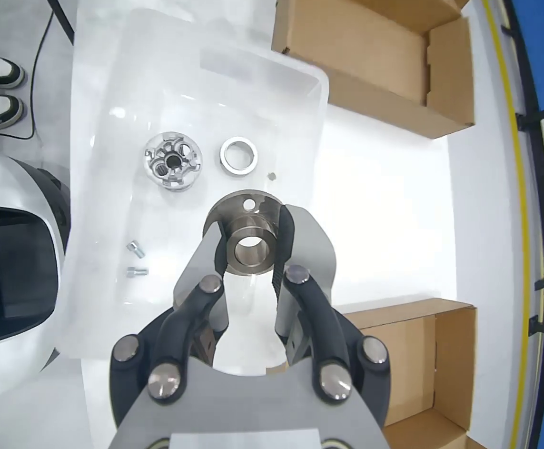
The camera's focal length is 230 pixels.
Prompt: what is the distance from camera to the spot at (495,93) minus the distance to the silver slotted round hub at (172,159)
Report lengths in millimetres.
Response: 1044 mm

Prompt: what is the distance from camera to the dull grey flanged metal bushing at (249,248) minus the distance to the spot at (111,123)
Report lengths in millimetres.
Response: -78 mm

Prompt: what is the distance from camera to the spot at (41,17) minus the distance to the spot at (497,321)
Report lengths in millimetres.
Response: -572 mm

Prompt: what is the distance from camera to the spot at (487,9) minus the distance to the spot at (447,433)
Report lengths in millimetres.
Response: 986 mm

